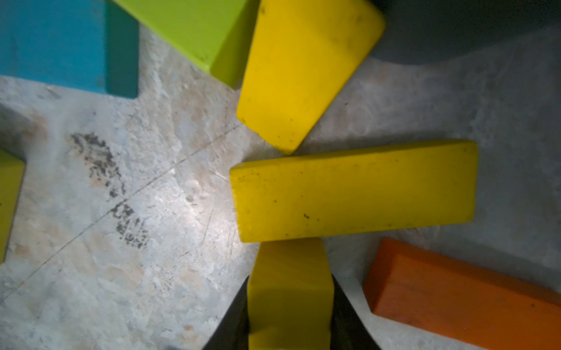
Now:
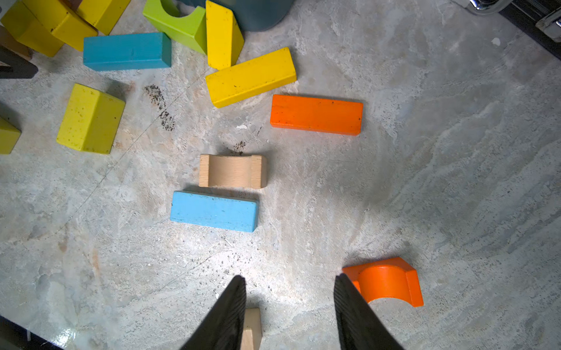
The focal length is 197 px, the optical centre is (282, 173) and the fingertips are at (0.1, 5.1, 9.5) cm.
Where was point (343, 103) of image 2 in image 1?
[554, 309]
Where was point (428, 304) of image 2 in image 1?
out of view
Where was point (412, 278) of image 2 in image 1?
out of view
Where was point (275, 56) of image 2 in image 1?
[431, 162]
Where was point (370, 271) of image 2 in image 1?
out of view
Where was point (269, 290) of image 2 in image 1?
out of view
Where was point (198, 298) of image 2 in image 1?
out of view
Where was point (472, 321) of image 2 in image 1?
out of view
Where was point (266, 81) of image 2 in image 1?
[390, 223]
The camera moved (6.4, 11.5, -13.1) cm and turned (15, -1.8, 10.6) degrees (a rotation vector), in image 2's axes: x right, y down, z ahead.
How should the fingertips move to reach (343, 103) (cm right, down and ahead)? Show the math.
In image 1: (554, 309)
Lens distortion: small
Corrected for the turn = (554, 309) rotated by (-15, 1.8, -10.6) degrees = (671, 339)
Parallax in x = 671 - 343 = 328 px
Pixels from centre = 671 - 282 = 389 px
Depth = (focal length * move right - pixels from centre * move ahead) / parallax = (197 * 6.4 - 389 * (-13.1)) / 328 = (1260.8 - (-5095.9)) / 328 = 6356.7 / 328 = 19.4 cm
Right of the camera: about 5.9 cm
Down from the camera: about -6.5 cm
Offset = (right, down, depth) - fingertips = (5.9, -6.5, 19.4) - (0.1, 5.1, 9.5) = (5.8, -11.6, 9.9) cm
Between the fingers? no
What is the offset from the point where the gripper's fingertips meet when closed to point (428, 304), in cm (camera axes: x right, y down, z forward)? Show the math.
In image 1: out of view, so can't triangulate
Depth by eye: about 19.6 cm
Right of the camera: about 14.5 cm
Down from the camera: about 12.2 cm
Offset = (right, down, depth) - fingertips = (14.5, 12.2, 19.6) - (0.1, 5.1, 9.5) = (14.4, 7.1, 10.1) cm
Between the fingers? no
